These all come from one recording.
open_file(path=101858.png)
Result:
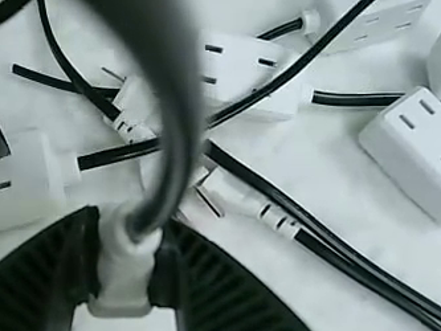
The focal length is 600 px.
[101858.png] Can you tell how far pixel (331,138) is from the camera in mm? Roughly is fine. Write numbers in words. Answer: Two hundred forty-seven millimetres
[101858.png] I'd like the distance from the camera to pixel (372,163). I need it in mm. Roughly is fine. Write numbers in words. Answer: Two hundred forty-five millimetres
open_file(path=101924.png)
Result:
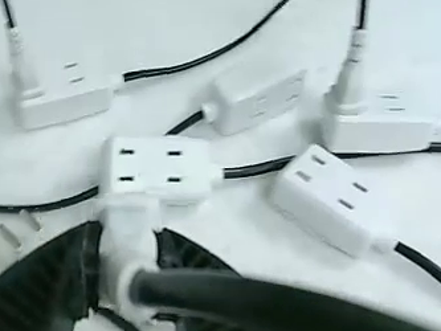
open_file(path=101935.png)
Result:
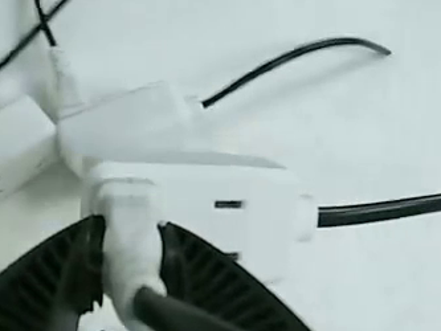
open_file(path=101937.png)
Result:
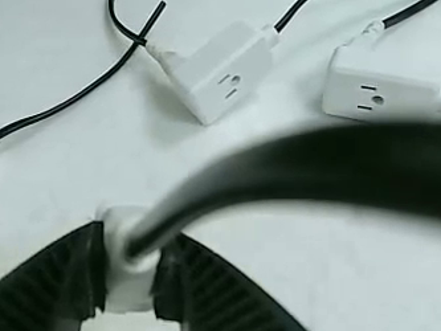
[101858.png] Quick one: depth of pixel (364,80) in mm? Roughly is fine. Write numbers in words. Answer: Two hundred sixty-four millimetres
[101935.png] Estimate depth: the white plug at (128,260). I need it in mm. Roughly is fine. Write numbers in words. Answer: One hundred fifteen millimetres
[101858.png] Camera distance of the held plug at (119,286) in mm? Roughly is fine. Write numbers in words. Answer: One hundred twenty-one millimetres
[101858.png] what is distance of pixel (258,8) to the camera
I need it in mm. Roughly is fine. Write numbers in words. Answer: Two hundred seventy-four millimetres
